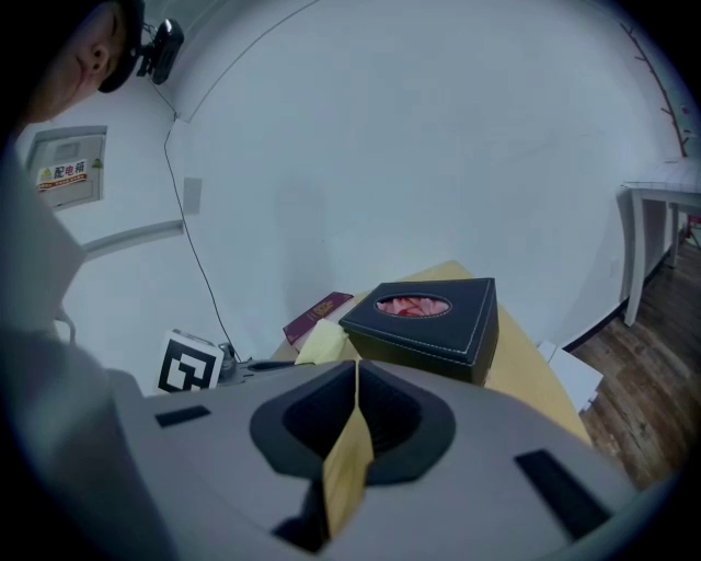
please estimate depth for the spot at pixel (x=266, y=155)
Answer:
approximately 19.8 inches
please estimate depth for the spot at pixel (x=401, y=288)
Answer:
approximately 10.7 inches
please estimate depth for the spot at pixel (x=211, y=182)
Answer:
approximately 23.7 inches
